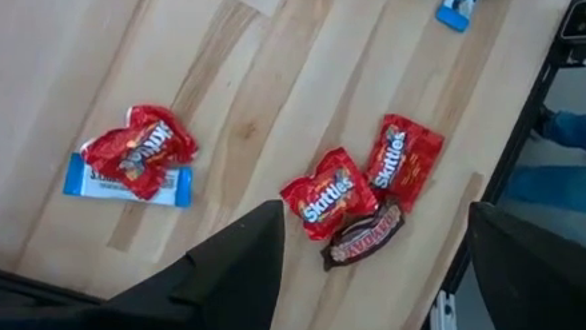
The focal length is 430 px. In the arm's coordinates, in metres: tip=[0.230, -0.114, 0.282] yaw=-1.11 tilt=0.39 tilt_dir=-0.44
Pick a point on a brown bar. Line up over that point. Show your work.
Brown bar: at (362, 242)
Going straight down, the gripper lands at: (250, 133)
Gap right in the image ≈ 0.094 m
Gap up in the image ≈ -0.099 m
Image right, in the arm's axes = (cos(yaw), sin(yaw)) = (cos(-1.11), sin(-1.11)) = (0.445, -0.896)
Image up, in the arm's axes = (-sin(yaw), cos(yaw)) = (0.896, 0.445)
Move = gap right × image right + gap up × image up = 0.094 × (0.445, -0.896) + (-0.099) × (0.896, 0.445) = (-0.047, -0.128) m
Target = tip + move = (0.230, -0.114) + (-0.047, -0.128) = (0.183, -0.242) m
Distance to move = √((-0.047)² + (-0.128)²) = 0.136 m
Already lined up (within 0.02 m)? 0.136 ≥ 0.02, so no
